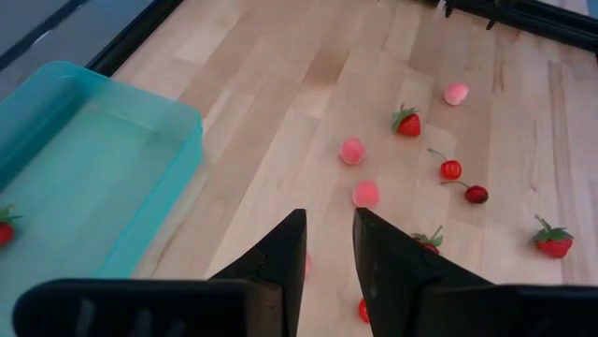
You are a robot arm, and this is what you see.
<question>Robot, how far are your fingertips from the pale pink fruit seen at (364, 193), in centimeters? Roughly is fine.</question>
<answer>25</answer>
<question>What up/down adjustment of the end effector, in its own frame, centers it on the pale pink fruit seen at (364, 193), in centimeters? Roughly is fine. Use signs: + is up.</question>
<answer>-9</answer>
